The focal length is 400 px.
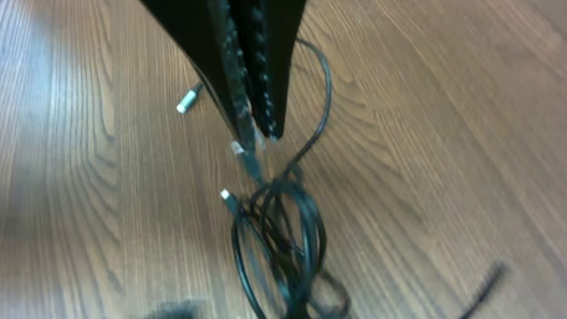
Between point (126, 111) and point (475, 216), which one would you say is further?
point (126, 111)

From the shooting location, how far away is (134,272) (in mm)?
366

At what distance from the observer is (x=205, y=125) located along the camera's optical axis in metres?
0.459

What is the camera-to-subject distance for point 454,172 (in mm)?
404

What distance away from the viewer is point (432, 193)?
393 millimetres

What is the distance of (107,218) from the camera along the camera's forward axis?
39.9 cm

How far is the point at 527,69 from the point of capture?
473 millimetres

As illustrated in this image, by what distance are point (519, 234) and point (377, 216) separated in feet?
0.404

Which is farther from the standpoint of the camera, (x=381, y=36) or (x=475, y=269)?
(x=381, y=36)

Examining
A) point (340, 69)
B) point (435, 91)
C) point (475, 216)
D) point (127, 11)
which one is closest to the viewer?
point (475, 216)

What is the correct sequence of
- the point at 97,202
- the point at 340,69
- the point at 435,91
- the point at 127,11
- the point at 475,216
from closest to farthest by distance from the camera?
the point at 475,216 → the point at 97,202 → the point at 435,91 → the point at 340,69 → the point at 127,11

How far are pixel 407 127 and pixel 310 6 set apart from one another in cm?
23.8

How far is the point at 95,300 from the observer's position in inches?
13.89

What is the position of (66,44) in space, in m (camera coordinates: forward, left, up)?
(0.565, 0.310, 0.164)

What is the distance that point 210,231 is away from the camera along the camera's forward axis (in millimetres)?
385

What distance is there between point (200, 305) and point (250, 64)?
286 mm

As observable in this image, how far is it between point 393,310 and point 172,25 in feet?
1.024

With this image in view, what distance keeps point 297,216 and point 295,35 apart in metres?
0.292

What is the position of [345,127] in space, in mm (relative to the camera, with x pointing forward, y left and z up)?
(444, -66, 34)

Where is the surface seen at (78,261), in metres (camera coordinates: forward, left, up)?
(0.376, 0.198, -0.098)

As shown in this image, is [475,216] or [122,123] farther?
[122,123]

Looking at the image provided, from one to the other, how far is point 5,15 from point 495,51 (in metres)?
0.705

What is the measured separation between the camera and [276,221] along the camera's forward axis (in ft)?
1.266
